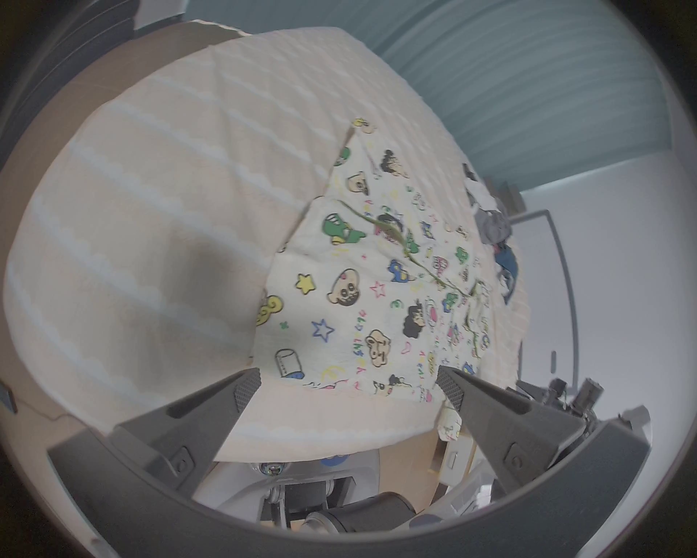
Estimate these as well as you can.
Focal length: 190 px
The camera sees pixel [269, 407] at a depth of 14.4 cm.
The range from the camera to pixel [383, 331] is 23.4 cm.
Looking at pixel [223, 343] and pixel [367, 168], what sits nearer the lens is pixel [223, 343].
